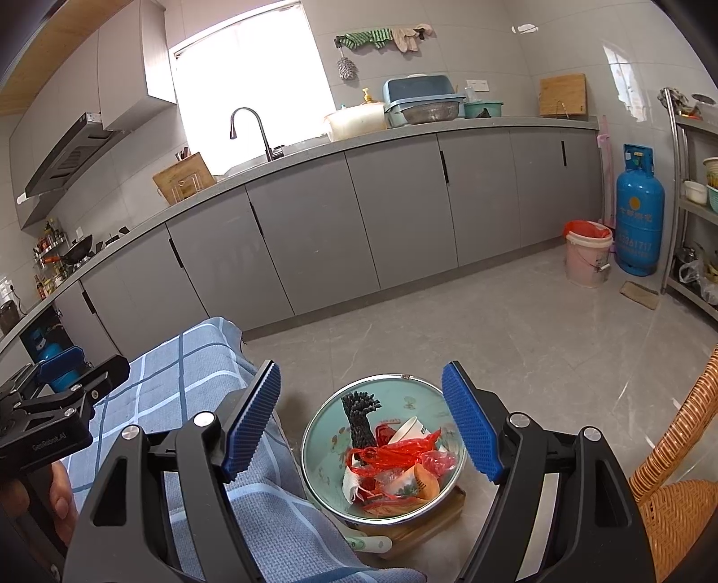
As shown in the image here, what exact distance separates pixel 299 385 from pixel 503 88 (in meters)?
2.224

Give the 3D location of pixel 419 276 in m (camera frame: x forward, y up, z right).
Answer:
(1.291, 0.090, 0.285)

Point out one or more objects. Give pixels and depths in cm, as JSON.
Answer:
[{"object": "wooden board", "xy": [431, 525], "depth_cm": 37.3}, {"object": "bowl", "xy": [323, 431], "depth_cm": 37.5}]

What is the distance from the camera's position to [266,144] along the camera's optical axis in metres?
1.260

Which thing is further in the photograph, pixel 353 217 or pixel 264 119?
pixel 264 119

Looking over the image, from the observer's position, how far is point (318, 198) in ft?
3.493

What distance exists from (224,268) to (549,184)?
5.542 feet

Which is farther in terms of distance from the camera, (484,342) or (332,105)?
(332,105)

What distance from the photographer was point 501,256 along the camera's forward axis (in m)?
1.313

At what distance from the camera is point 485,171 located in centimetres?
109.2

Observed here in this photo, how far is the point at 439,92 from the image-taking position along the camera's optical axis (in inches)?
46.49

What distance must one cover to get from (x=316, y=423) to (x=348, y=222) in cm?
90.7

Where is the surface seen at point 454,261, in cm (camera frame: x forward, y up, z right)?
(128.2, 16.2, 45.8)

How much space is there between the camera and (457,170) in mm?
1078

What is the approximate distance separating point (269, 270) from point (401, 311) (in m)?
0.617

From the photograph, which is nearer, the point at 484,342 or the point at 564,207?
the point at 484,342

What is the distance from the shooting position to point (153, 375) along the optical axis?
0.391 m

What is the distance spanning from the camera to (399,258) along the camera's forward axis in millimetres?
1234
